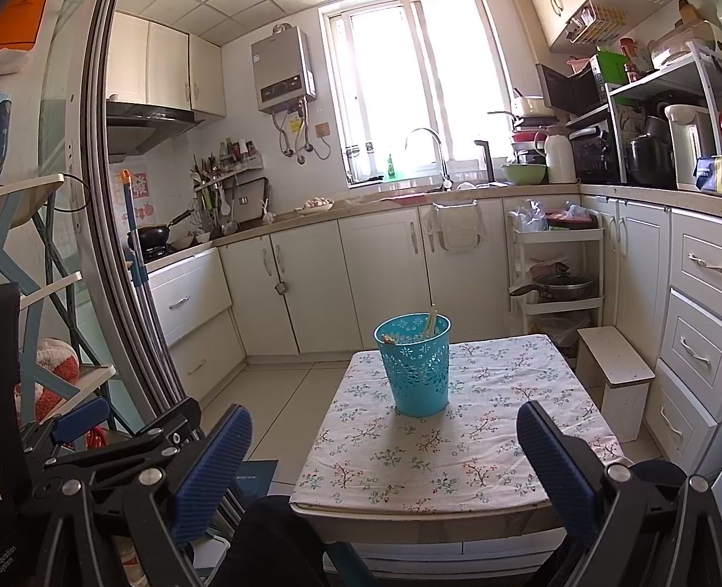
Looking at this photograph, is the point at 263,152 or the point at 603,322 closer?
the point at 603,322

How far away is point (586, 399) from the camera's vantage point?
45.4 centimetres

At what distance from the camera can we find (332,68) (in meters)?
1.701

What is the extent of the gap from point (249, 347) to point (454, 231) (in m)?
1.285

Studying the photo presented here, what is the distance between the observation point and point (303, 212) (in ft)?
5.316

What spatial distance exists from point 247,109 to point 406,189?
4.028 ft

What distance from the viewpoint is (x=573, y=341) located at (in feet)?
3.763

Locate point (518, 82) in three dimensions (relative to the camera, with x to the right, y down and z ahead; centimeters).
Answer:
(88.0, -126.4, 145.3)

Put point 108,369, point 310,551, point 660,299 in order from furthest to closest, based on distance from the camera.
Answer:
point 660,299 → point 108,369 → point 310,551

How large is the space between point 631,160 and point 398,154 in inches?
51.09

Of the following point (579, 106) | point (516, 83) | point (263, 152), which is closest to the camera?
point (579, 106)

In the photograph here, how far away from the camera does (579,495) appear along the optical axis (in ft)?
0.196

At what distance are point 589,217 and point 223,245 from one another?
5.582 feet

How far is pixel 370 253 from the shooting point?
57.70 inches

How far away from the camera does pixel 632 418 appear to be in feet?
2.232

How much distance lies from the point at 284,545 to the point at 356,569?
0.776ft

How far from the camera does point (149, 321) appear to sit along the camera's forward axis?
682mm

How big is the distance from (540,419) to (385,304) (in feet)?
4.715

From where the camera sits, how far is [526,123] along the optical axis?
4.401 ft

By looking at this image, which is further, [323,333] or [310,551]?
[323,333]

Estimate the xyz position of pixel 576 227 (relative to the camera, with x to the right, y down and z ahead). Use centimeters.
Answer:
(77.3, -25.5, 98.3)

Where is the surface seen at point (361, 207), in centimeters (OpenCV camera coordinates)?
(0.0, -38.0, 141.2)

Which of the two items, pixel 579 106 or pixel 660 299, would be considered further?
pixel 579 106
